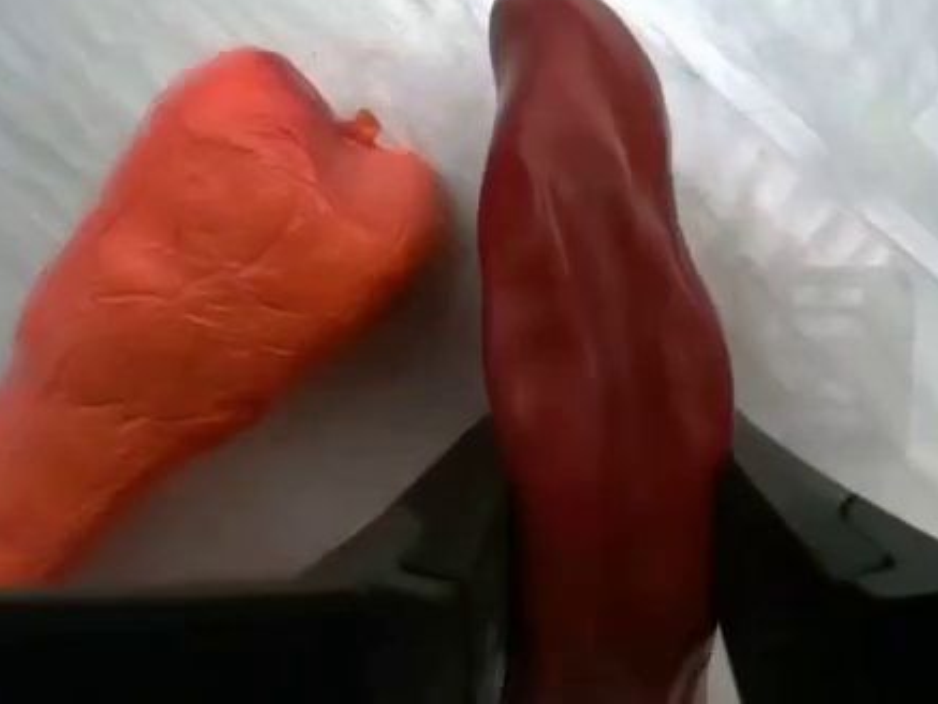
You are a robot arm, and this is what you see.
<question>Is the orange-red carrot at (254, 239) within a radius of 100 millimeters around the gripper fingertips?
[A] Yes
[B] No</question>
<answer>[A]</answer>
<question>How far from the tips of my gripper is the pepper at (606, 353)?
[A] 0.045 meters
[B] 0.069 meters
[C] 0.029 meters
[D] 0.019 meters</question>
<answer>[C]</answer>
